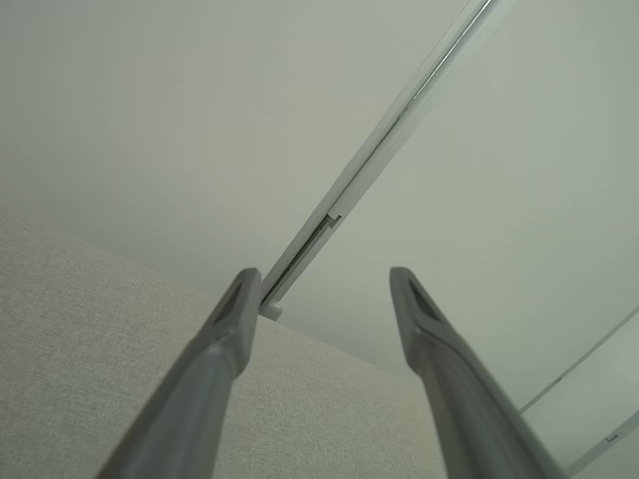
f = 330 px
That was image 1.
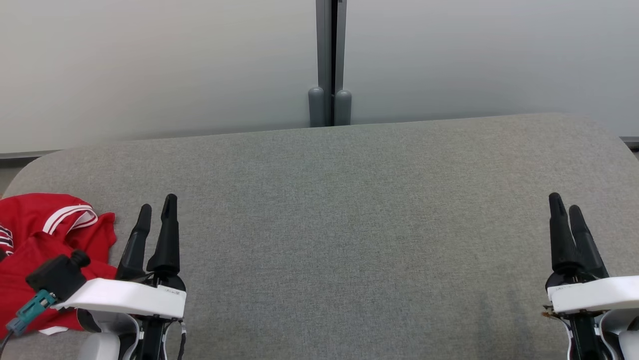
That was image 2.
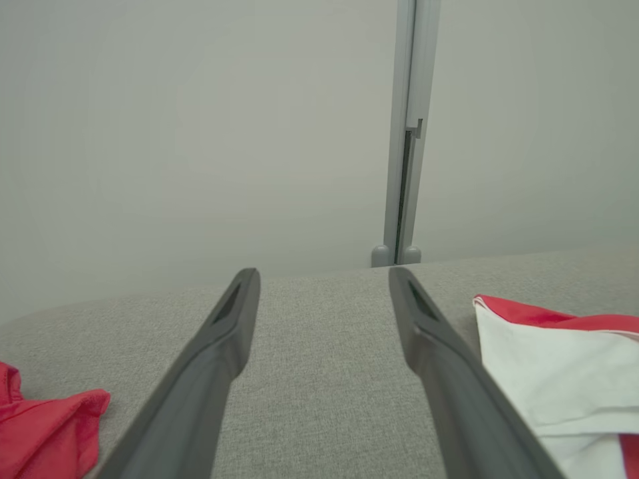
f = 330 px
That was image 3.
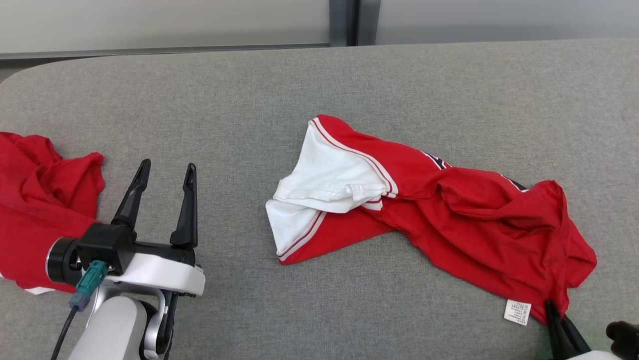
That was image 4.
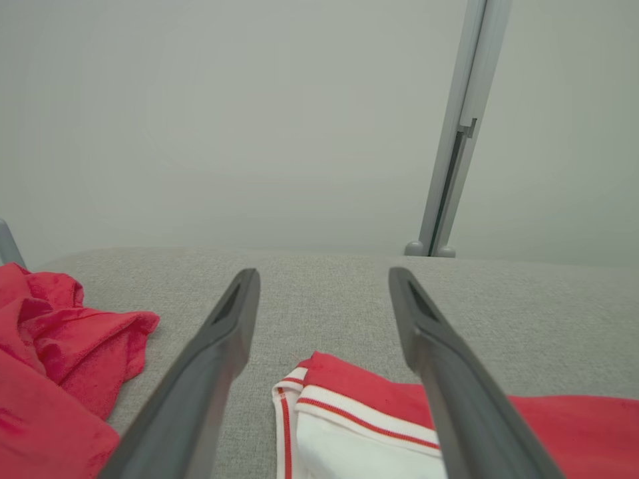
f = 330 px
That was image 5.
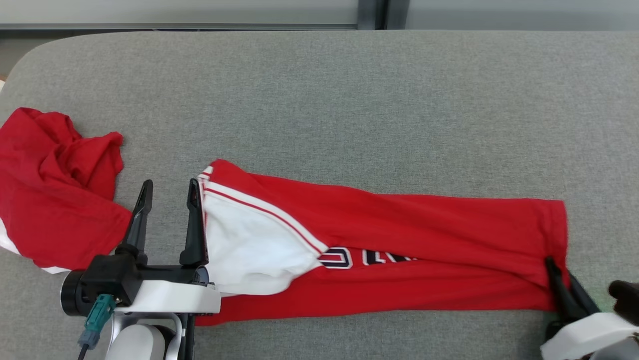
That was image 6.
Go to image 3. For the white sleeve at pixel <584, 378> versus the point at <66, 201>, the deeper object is the point at <66, 201>.
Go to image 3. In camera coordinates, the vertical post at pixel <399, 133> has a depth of 24.9 inches.
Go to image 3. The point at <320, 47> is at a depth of 22.0 inches.
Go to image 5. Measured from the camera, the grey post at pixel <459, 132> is 24.9 inches away.
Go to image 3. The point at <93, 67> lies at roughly 21.4 inches from the camera.
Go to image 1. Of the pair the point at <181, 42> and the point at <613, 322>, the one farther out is the point at <613, 322>.
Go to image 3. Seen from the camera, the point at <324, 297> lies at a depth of 14.0 inches.
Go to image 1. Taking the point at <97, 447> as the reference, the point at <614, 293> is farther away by 30.1 inches.
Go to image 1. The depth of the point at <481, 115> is 27.2 inches.
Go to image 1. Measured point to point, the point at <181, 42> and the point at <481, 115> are 23.5 inches apart.
